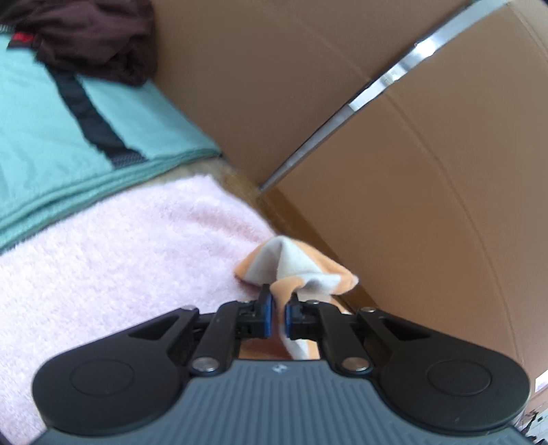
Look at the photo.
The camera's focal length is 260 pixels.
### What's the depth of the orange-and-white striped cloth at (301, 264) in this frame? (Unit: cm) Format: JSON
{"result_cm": 14.3}

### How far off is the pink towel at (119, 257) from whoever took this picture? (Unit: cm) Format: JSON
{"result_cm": 11.5}

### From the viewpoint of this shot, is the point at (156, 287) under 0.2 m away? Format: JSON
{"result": true}

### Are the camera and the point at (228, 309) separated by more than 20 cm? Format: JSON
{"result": false}

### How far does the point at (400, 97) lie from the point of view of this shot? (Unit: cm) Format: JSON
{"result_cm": 18.8}

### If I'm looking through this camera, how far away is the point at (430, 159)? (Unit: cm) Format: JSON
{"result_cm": 19.9}

